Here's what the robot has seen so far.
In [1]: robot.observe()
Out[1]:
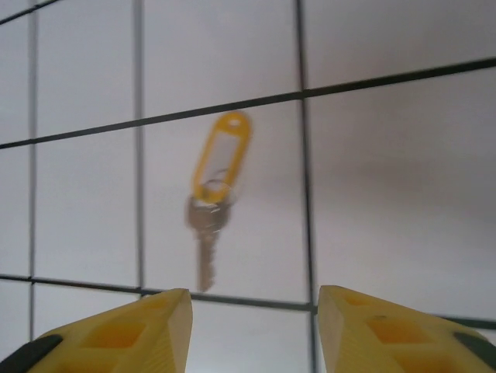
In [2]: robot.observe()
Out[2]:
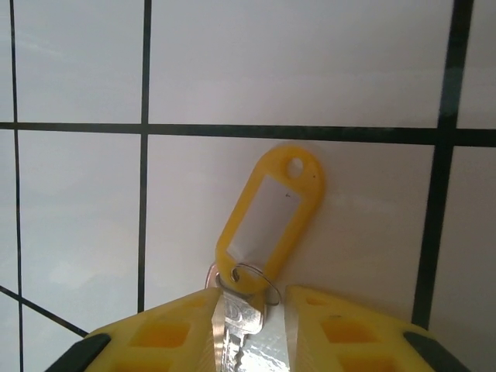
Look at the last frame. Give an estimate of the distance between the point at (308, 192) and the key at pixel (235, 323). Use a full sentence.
Measured point to point, the point at (308, 192) and the key at pixel (235, 323) are 51 mm apart.
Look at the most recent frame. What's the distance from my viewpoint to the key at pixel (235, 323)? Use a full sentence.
Measured from the camera, the key at pixel (235, 323) is 102 mm away.
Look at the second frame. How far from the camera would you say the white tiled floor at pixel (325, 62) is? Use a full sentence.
The distance between the lens and the white tiled floor at pixel (325, 62) is 84 mm.
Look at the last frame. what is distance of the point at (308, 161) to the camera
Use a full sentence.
From where the picture was taken, the point at (308, 161) is about 87 mm away.
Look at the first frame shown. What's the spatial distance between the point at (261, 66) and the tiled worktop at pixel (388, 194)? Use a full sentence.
The tiled worktop at pixel (388, 194) lies at a distance from the point at (261, 66) of about 86 mm.
